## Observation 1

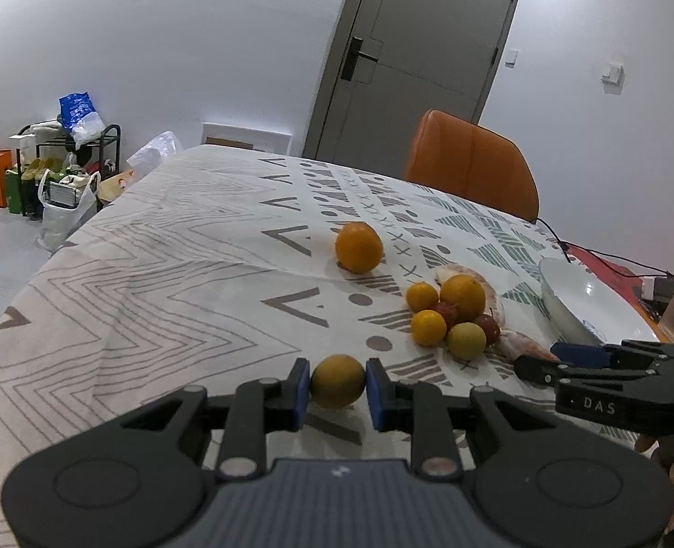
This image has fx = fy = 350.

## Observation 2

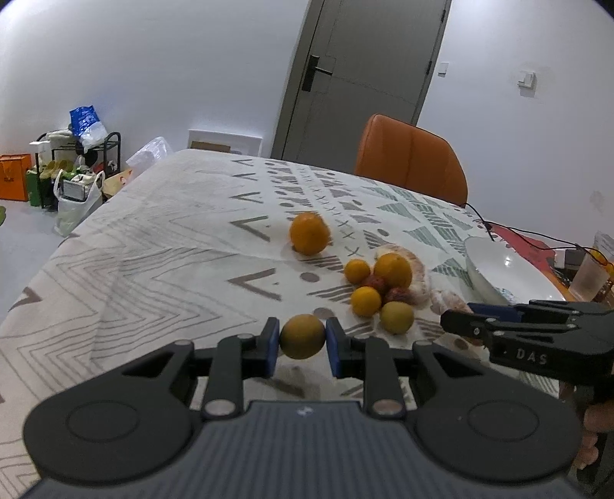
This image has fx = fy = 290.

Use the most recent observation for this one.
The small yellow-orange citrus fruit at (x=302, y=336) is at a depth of 13 cm.
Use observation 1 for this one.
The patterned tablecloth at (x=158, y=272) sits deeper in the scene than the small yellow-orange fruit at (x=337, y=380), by 8 cm.
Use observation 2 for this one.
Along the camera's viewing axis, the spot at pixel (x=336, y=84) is 149 cm out.
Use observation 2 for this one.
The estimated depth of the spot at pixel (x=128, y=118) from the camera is 137 cm.
